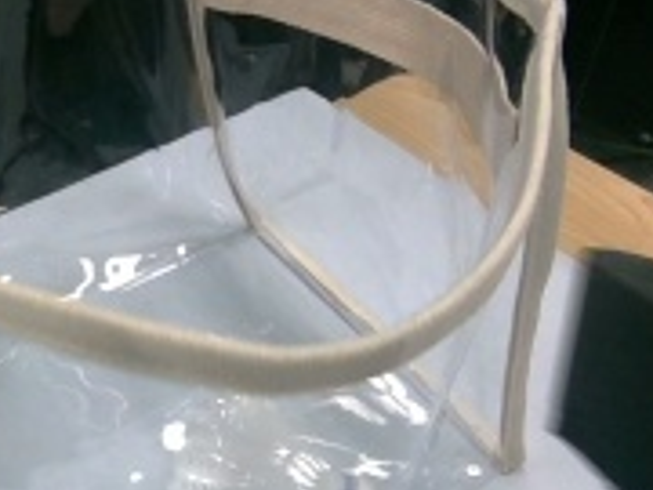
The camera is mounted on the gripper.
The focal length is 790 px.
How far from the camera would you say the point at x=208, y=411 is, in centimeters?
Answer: About 36.7 centimeters.
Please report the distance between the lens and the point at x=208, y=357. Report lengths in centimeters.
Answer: About 12.6 centimeters.
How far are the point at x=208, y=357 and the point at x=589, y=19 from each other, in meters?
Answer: About 1.450 meters.
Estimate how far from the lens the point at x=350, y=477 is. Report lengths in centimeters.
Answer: About 34.2 centimeters.
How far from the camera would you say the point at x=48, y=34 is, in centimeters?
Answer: About 34.9 centimeters.
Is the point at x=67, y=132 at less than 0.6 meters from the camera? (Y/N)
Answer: Y.
